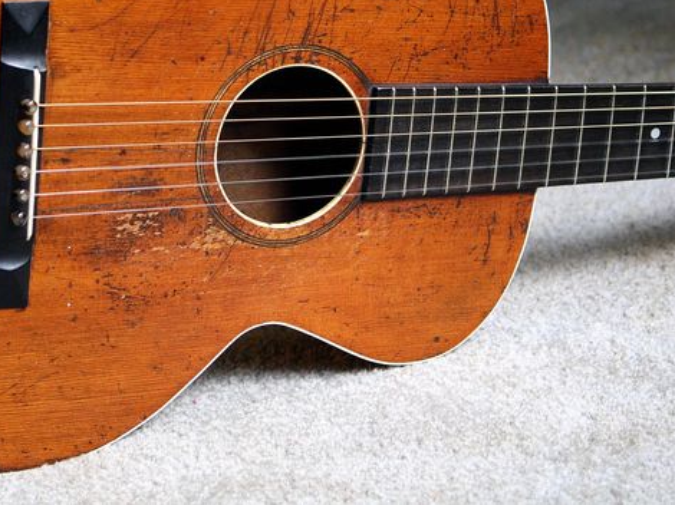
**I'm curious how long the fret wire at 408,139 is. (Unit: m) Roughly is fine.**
0.06 metres.

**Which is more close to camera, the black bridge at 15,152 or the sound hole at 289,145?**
The black bridge.

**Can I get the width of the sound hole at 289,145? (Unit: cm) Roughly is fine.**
9 centimetres.

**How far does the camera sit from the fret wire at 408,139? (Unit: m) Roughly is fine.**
0.98 metres.

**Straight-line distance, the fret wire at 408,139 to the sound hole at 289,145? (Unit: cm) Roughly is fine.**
8 centimetres.

